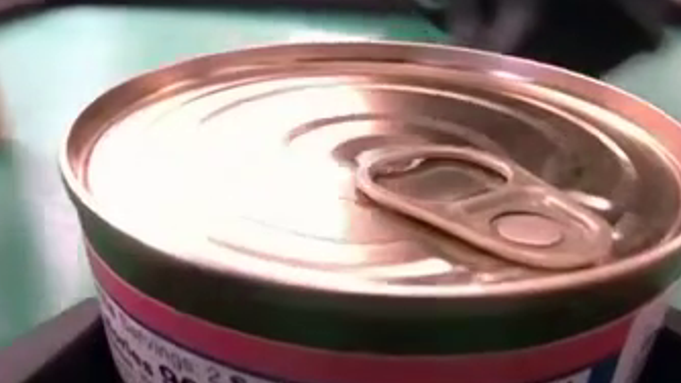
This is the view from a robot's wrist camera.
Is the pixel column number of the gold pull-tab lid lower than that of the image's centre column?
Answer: no
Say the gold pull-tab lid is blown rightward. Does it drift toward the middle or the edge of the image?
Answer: the edge
